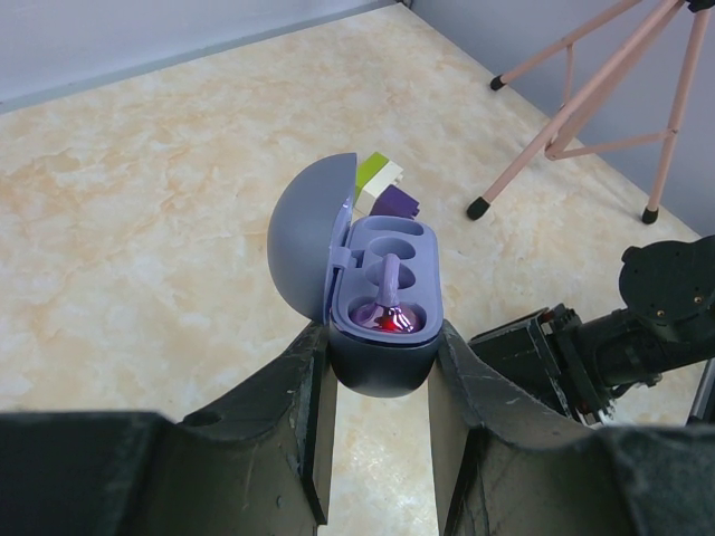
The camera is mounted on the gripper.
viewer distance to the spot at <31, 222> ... 42.3 centimetres
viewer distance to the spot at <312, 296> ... 10.8 centimetres
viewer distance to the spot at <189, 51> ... 61.6 centimetres
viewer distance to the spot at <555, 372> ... 37.9 centimetres
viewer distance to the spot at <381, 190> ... 52.0 centimetres
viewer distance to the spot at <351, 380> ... 11.5 centimetres
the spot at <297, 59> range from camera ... 66.6 centimetres
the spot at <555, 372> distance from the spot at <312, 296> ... 32.9 centimetres
